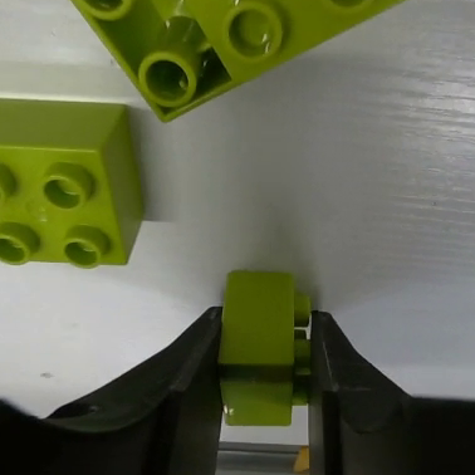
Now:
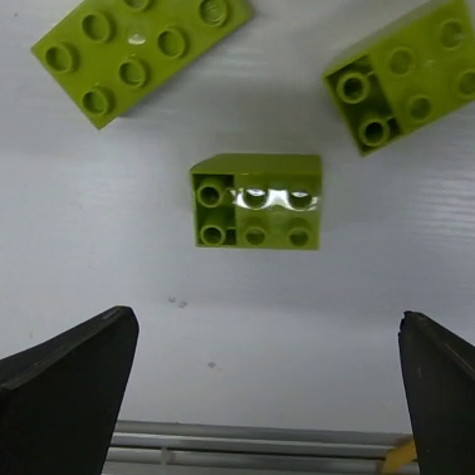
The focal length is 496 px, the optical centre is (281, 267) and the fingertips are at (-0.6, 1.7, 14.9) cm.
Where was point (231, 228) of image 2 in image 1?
out of view
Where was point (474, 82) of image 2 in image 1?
out of view
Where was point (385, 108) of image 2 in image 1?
[191, 28]
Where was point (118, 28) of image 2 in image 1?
out of view
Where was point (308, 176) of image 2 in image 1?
[75, 155]
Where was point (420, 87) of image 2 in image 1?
out of view
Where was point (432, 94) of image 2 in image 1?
[278, 2]
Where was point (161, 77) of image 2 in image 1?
out of view
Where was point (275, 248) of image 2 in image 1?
[58, 262]
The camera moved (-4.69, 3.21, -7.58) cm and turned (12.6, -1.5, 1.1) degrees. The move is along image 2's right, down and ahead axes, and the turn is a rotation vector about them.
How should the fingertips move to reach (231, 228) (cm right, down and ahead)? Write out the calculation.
In image 1: out of view, so can't triangulate
Estimated depth ≈ 18.7 cm
Right of the camera = (x − centre x) × depth ÷ focal length = (231 − 281) × 18.7 ÷ 496 = -1.9 cm
Down from the camera = (y − centre y) × depth ÷ focal length = (228 − 267) × 18.7 ÷ 496 = -1.5 cm
From the fingertips = (right, down, depth) − fingertips = (-1.9, -1.5, 18.7) − (-0.6, 1.7, 14.9) = (-1.3, -3.2, 3.8) cm
Would closing now pinch that exact spot? no
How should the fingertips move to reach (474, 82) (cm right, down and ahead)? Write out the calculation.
In image 1: out of view, so can't triangulate
Estimated depth ≈ 15.3 cm
Right of the camera = (x − centre x) × depth ÷ focal length = (474 − 281) × 15.3 ÷ 496 = 6.0 cm
Down from the camera = (y − centre y) × depth ÷ focal length = (82 − 267) × 15.3 ÷ 496 = -5.7 cm
From the fingertips = (right, down, depth) − fingertips = (6.0, -5.7, 15.3) − (-0.6, 1.7, 14.9) = (6.6, -7.4, 0.4) cm
Would closing now pinch that exact spot? no
